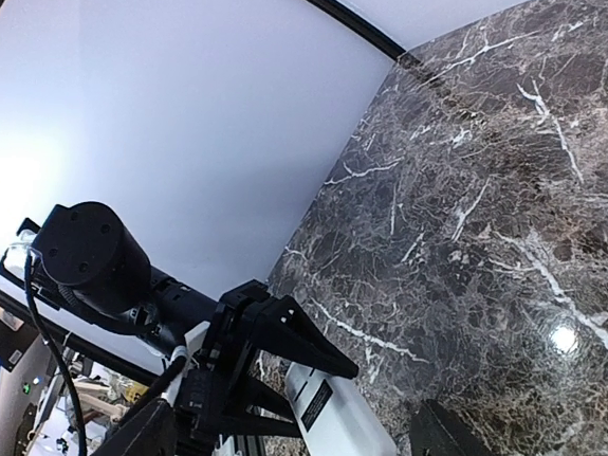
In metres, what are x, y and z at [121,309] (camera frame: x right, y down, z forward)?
(-0.122, 0.054, 0.217)

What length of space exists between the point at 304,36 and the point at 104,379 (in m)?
1.35

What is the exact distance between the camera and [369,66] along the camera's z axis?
79.3 centimetres

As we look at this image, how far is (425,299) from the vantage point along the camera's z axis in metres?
0.32

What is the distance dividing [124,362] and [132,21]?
81.8cm

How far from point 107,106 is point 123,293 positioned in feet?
2.12

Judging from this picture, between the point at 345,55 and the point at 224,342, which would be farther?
the point at 345,55

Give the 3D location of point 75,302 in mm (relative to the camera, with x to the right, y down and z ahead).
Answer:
(-175, 56, 236)

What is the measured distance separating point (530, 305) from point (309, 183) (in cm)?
63.1

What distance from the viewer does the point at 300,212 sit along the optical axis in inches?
32.05

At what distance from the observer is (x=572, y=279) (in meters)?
0.19

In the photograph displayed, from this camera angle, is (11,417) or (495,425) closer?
(495,425)

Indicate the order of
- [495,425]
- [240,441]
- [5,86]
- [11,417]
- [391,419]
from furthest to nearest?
[11,417] → [5,86] → [240,441] → [391,419] → [495,425]

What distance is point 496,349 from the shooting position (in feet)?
0.72

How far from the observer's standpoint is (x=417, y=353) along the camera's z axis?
0.949 feet

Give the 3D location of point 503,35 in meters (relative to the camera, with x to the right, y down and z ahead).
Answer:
(0.269, -0.259, 0.390)

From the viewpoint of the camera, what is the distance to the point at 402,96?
2.020 ft

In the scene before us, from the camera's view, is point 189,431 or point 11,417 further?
point 11,417

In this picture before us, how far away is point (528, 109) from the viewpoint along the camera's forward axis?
30.0 centimetres

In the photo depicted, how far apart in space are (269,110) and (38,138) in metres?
0.54

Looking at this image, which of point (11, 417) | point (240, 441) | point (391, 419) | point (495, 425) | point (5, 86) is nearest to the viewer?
point (495, 425)

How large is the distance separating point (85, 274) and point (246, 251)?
2.078ft

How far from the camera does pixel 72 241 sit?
0.19 meters
